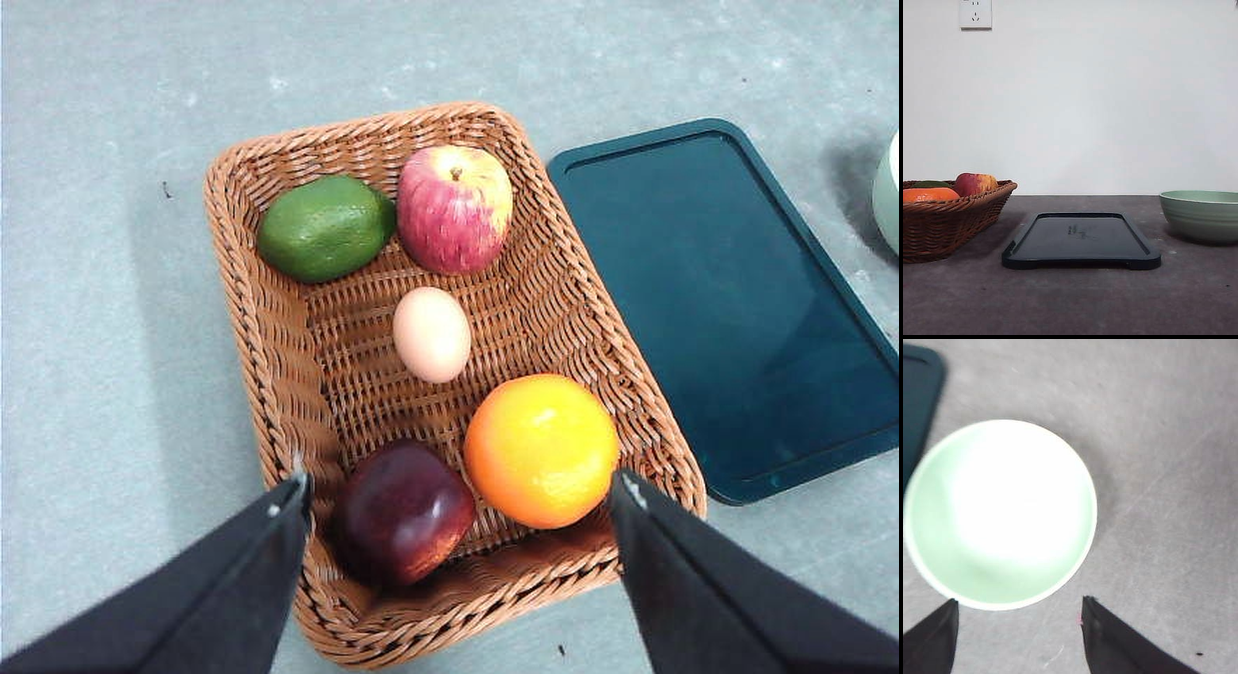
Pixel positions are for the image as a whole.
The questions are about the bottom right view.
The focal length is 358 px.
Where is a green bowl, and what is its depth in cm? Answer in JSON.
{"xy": [999, 512], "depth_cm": 30.8}
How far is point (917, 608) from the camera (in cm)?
29.8
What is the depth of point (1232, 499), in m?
0.292
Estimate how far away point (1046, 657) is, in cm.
28.3
